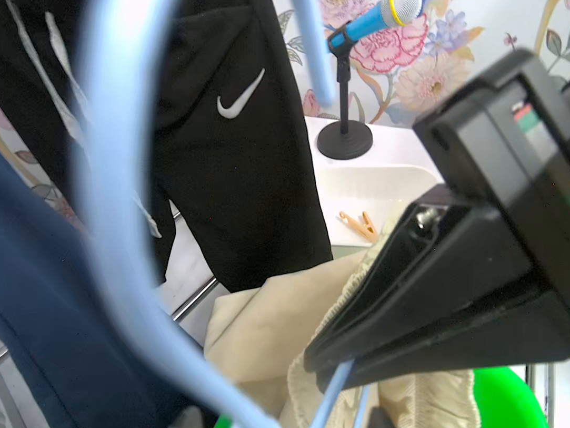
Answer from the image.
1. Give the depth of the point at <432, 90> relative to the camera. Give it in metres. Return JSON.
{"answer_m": 0.732}
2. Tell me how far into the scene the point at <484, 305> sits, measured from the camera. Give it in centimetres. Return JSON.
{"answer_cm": 10.2}
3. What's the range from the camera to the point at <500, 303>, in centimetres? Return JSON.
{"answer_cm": 10.0}
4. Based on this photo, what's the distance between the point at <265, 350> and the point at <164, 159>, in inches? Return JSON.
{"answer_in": 8.9}
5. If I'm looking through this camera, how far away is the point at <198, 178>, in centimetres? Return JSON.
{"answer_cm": 41.2}
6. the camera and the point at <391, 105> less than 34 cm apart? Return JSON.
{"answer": false}
